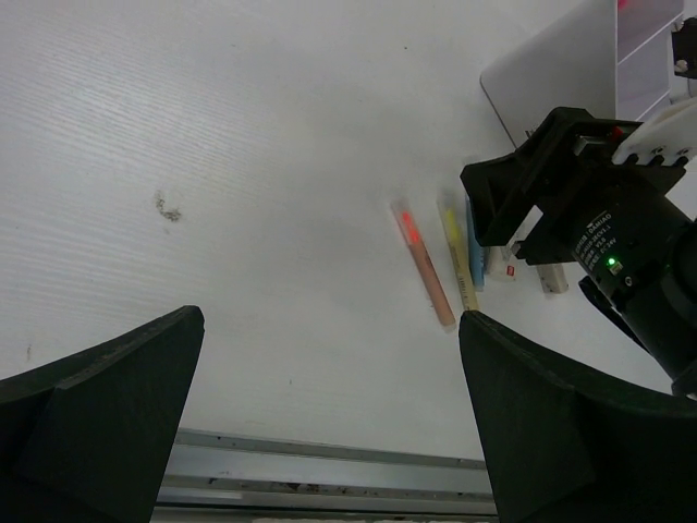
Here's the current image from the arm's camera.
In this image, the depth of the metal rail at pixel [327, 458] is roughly 0.322 m.
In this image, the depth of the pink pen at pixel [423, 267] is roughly 0.348 m.
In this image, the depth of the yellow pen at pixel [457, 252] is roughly 0.359 m.
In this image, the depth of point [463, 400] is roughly 0.364 m.
